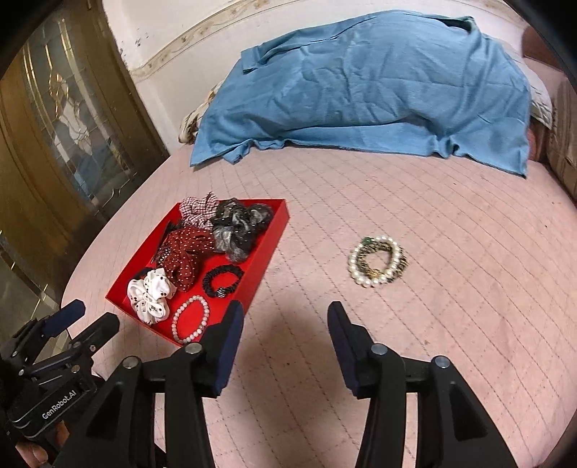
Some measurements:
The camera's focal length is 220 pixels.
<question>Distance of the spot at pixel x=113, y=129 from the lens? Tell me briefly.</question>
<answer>In this image, the depth of the spot at pixel x=113, y=129 is roughly 0.756 m.</answer>
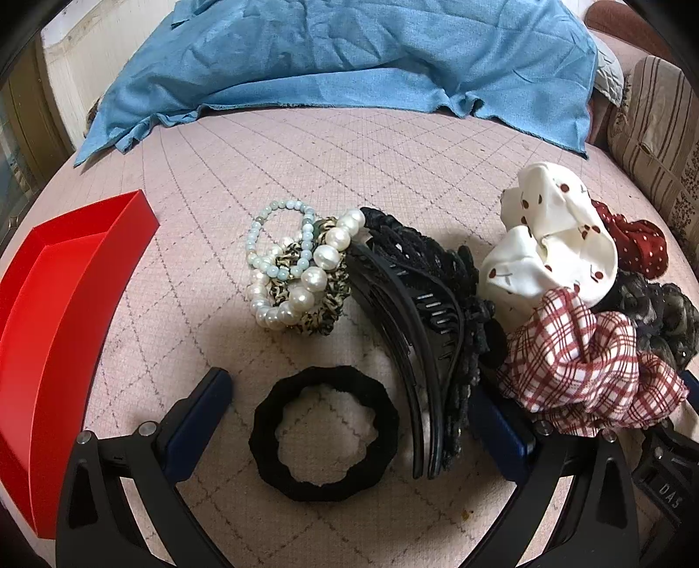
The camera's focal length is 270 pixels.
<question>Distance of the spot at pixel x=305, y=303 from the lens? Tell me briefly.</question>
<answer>In this image, the depth of the spot at pixel x=305, y=303 is roughly 0.100 m.</answer>
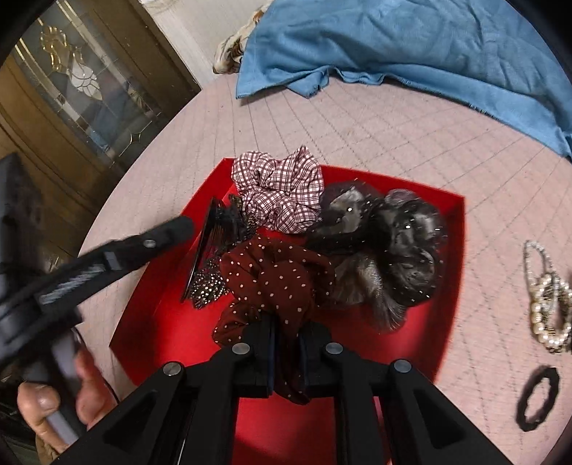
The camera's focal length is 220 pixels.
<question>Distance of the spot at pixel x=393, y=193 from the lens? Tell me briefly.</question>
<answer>In this image, the depth of the spot at pixel x=393, y=193 is roughly 0.125 m.</answer>
